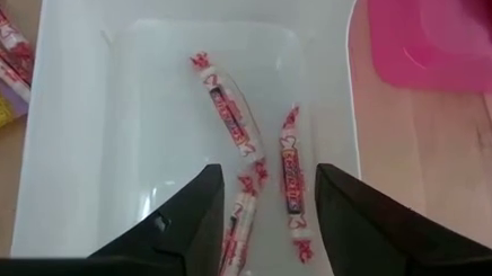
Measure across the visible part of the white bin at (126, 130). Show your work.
Actual size ~ 13.7 cm
Edge pixels: (32, 106), (355, 131)
Size in the image = sqrt((355 - 32)**2 + (131 - 106)**2) = 324 px
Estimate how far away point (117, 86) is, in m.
0.22
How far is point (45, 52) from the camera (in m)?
0.14
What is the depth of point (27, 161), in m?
0.13
